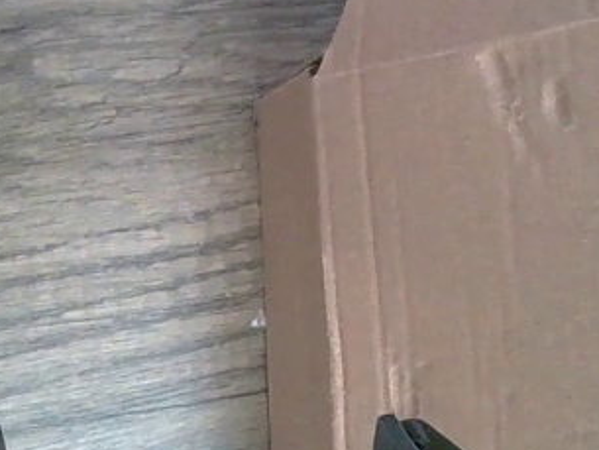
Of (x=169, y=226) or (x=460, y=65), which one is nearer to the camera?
(x=460, y=65)

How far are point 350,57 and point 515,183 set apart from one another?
49mm

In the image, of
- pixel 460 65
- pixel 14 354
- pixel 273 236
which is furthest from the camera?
pixel 273 236

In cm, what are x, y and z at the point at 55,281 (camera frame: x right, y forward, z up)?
(-7.2, 22.3, -1.7)

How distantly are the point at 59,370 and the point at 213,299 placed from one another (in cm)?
5.2

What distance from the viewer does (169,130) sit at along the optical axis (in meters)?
0.239

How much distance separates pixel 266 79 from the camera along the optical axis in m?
0.254

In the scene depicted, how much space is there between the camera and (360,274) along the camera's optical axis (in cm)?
18.9

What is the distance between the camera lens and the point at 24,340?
0.218m

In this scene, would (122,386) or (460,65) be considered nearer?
(460,65)

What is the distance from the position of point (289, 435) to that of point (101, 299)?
68mm

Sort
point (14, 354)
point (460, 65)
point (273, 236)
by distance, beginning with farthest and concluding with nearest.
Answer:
point (273, 236), point (14, 354), point (460, 65)

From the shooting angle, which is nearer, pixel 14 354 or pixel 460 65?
pixel 460 65

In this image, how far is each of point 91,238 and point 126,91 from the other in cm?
4.7

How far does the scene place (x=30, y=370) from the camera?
21.8cm

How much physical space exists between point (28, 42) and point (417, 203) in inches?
4.95

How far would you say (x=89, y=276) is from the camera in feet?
0.743

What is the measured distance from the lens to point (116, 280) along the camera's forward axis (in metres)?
0.230

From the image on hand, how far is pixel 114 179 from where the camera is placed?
231 millimetres

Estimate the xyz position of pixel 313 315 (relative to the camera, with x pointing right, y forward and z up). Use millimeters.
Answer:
(3, 205, -23)

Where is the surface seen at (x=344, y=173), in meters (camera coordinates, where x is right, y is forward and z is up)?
(0.010, 0.191, 0.013)

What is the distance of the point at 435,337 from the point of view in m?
0.177

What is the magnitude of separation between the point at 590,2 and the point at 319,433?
119mm
